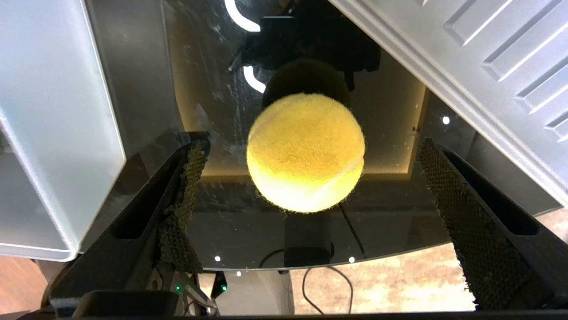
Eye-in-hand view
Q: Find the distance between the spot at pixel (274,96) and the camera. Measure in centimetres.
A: Roughly 17.9cm.
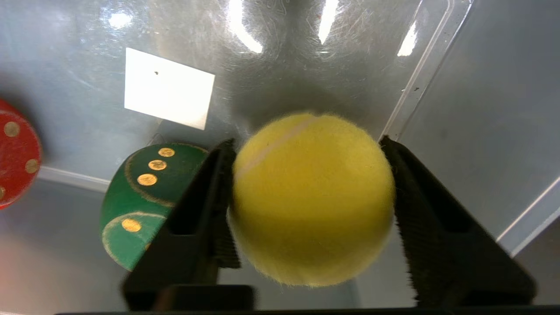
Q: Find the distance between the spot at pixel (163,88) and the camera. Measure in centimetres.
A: Roughly 13.9cm.
